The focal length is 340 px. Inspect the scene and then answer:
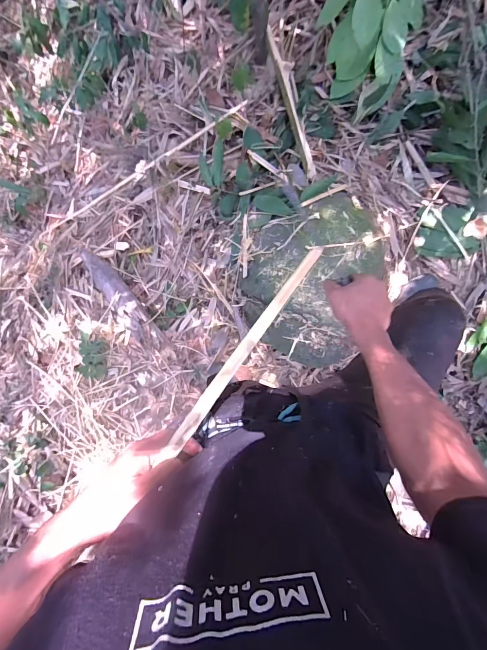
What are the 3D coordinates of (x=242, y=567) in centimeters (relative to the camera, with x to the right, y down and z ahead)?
(-0.1, 14.2, 20.2)

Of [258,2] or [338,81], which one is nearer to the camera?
[258,2]

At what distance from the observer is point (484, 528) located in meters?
0.279

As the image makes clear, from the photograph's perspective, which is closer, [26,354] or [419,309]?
[419,309]

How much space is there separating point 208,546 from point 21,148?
2.690 metres

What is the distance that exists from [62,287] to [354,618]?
1.650 metres

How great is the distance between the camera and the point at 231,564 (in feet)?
0.670

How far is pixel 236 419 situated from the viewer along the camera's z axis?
44.7 centimetres

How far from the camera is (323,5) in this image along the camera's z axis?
1.157m

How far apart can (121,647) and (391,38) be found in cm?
158.4

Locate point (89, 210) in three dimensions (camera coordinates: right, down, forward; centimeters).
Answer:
(-74.7, -55.2, 166.3)

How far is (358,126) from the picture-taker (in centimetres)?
119.2

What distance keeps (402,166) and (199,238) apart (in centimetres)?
76.5

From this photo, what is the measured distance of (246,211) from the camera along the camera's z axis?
1.158 metres

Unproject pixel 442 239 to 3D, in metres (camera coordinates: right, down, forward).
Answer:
(0.663, -0.285, 1.147)

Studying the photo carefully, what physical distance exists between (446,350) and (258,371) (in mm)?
805

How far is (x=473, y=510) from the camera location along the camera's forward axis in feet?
0.962

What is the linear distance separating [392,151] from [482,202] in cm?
43.2

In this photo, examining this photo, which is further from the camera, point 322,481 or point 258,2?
point 258,2

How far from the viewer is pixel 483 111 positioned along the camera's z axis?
1.082 meters

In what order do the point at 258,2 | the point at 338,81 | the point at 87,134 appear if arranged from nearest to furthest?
the point at 258,2
the point at 338,81
the point at 87,134

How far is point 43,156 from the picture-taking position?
1.981 meters

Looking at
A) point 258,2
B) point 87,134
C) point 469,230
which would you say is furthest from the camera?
point 87,134
